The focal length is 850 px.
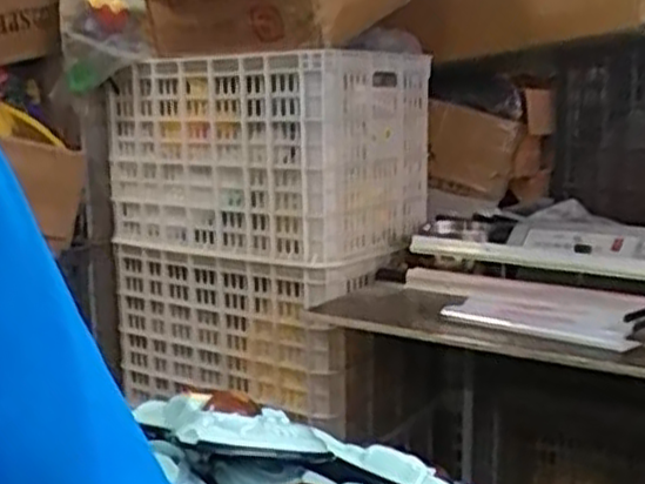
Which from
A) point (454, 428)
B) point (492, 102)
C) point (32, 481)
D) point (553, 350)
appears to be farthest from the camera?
point (492, 102)

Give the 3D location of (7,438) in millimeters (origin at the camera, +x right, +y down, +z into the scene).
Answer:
(-82, 51, 217)

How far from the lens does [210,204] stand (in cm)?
161.8

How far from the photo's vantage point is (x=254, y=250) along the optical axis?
157.4 cm

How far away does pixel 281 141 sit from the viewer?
59.12 inches

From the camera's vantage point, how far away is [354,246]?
1621 millimetres

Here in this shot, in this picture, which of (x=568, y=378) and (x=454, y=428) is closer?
(x=568, y=378)

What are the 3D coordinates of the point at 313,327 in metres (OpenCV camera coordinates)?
(-0.017, 0.155, 1.542)

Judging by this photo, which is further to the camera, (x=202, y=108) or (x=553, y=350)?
(x=202, y=108)

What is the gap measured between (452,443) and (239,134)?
83.6 centimetres

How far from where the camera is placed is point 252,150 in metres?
1.54

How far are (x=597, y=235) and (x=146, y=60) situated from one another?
0.91 m

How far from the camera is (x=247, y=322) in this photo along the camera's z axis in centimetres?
162.2

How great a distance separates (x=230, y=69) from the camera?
5.021ft

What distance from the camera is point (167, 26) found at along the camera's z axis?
1604mm

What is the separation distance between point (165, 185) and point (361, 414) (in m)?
0.60

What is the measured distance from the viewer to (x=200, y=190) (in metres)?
1.62

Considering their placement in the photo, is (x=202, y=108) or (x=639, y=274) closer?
(x=639, y=274)

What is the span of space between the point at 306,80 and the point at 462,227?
1.366 feet

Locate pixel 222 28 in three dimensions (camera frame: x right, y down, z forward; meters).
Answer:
(-0.179, -0.383, 1.513)

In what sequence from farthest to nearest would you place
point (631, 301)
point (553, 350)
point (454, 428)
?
point (454, 428), point (631, 301), point (553, 350)

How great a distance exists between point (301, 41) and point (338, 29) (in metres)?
0.15

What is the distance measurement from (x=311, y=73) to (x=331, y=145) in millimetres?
126
